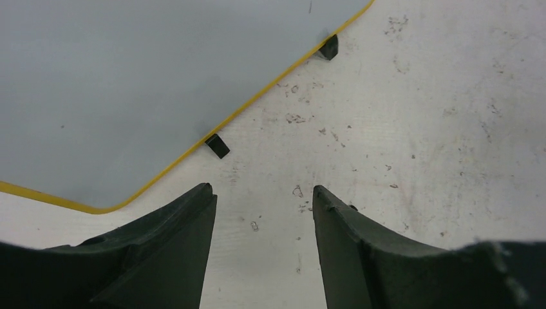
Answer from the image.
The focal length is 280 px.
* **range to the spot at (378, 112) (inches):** 12.9
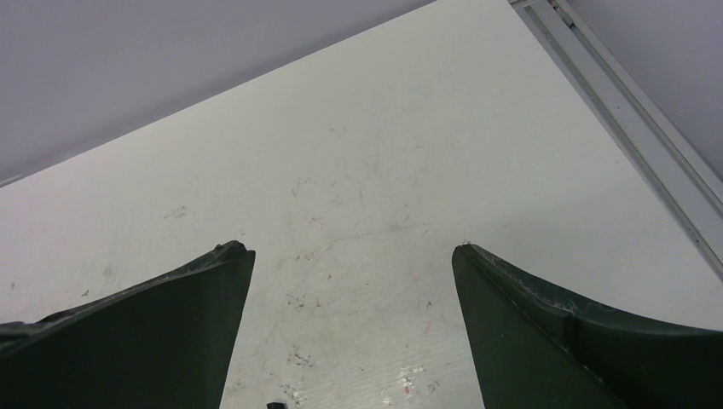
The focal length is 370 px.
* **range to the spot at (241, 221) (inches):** 18.1
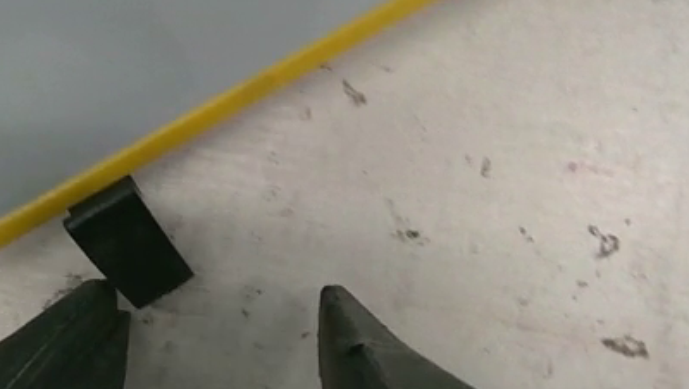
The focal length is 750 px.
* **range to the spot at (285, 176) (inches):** 6.2
